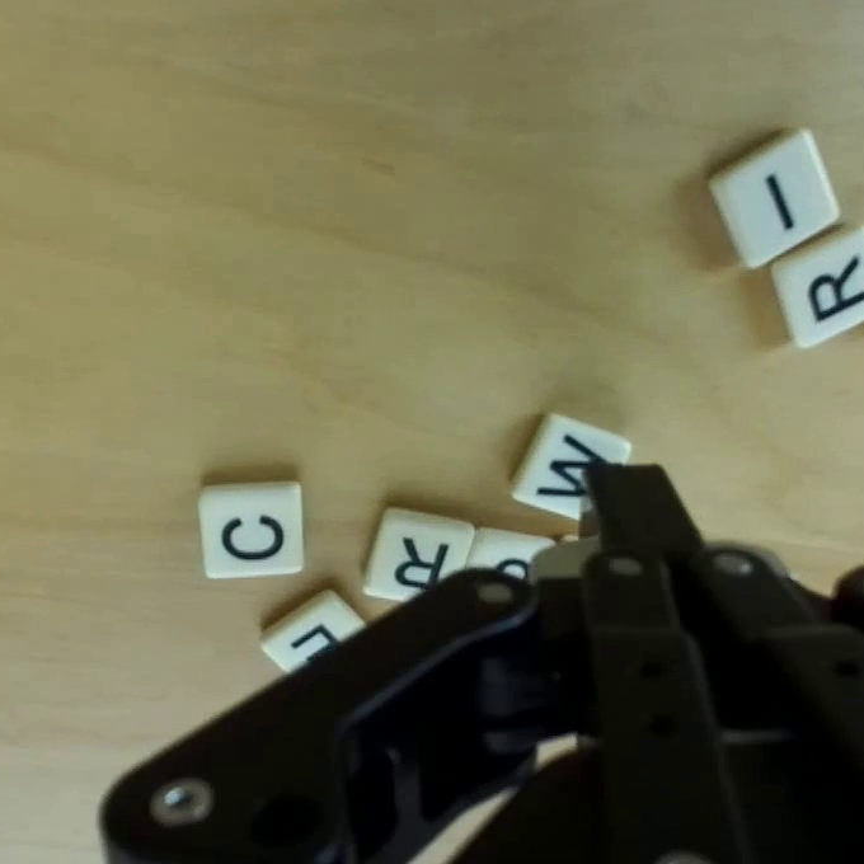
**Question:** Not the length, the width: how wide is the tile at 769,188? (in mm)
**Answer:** Looks like 19 mm.

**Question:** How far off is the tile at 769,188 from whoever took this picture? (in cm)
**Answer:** That's 16.7 cm.

